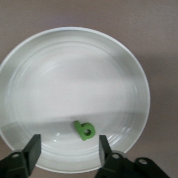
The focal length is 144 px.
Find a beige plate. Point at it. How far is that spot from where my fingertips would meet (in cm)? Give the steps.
Where the fingertips would meet: at (70, 141), depth ≈ 16.4 cm
Beige plate: at (72, 74), depth ≈ 18.9 cm
Forward = object depth - fingertip depth = 18.9 - 16.4 = 2.5 cm
Right of the fingertips ≈ 0.0 cm
Down from the fingertips ≈ -8.0 cm
Distance = sqrt(forward^2 + right^2 + down^2) = sqrt(2.5^2 + 0.0^2 + (-8.0)^2) = 8.4 cm
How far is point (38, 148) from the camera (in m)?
0.151
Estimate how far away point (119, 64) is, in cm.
17.8
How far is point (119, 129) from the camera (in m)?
0.208
